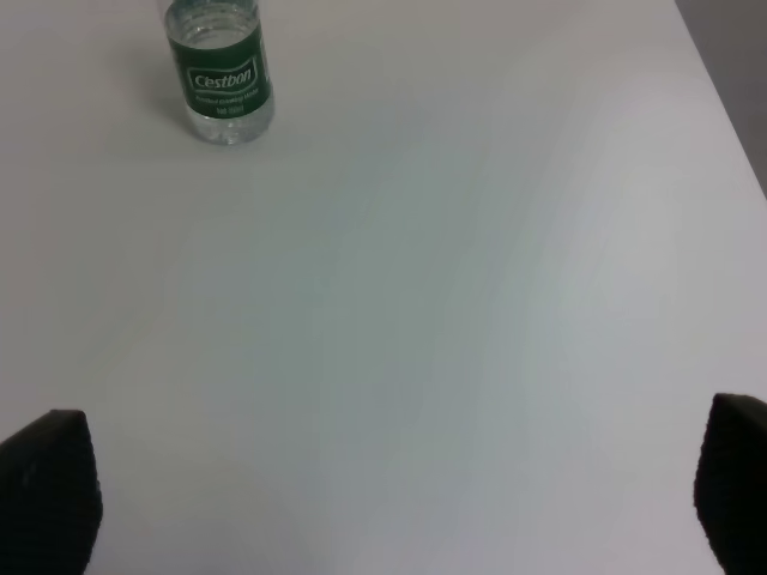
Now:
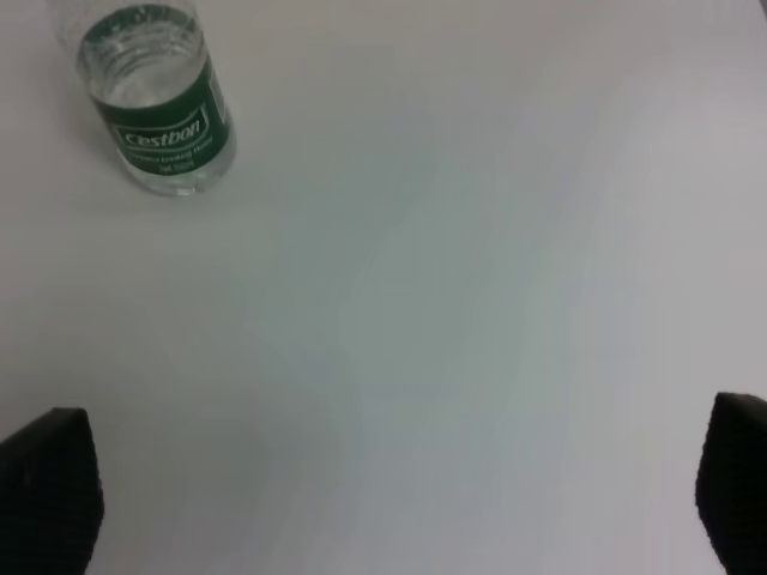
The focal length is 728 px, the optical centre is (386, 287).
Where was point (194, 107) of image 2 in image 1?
[248, 56]
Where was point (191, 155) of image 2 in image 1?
[242, 100]
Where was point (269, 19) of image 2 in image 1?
[298, 33]
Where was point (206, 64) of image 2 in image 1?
[259, 26]
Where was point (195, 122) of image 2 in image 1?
[248, 70]
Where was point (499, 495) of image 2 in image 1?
[473, 335]
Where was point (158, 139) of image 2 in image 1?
[220, 81]
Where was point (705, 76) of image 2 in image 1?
[636, 77]
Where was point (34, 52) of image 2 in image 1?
[118, 48]
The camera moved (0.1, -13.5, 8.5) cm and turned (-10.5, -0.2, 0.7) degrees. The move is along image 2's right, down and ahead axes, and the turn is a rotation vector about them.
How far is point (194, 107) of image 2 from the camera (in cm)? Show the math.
Same point in image 1: (248, 56)
Lens distortion: small
With the camera's turn undone = (248, 56) rotated by (10.5, 0.2, -0.7) degrees = (236, -100)
Disparity in y = -100 − 107 = -207 px
Pixels from centre = -100 − 287 = -387 px
Depth = (focal length × move down − pixels from centre × move ahead) ÷ disparity = (728 × (-13.5) − (-387) × 8.5) ÷ (-207) = (-9828 − (-3289.5)) ÷ (-207) = -6538.5 ÷ (-207) = 31.6 cm
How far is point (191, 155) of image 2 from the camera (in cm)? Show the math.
Same point in image 1: (242, 100)
Lens distortion: small
With the camera's turn undone = (242, 100) rotated by (10.5, 0.2, -0.7) degrees = (232, -49)
Disparity in y = -49 − 155 = -204 px
Pixels from centre = -49 − 287 = -336 px
Depth = (focal length × move down − pixels from centre × move ahead) ÷ disparity = (728 × (-13.5) − (-336) × 8.5) ÷ (-204) = (-9828 − (-2856)) ÷ (-204) = -6972 ÷ (-204) = 34.2 cm
